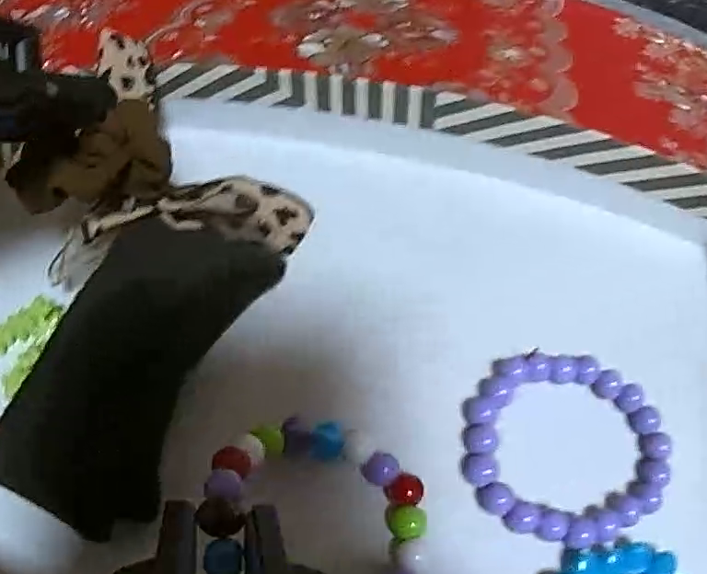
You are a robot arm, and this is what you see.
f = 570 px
Q1. Let me know the depth of point column 567, row 487.
A1. 15.3 centimetres

Q2. What's the camera's distance to point column 443, row 534?
A2. 14.3 centimetres

Q3. Is the camera more than 40 centimetres away from point column 228, row 358? Return a boolean.
A3. False

Q4. Need depth of point column 8, row 424 from the camera.
A4. 12.7 centimetres

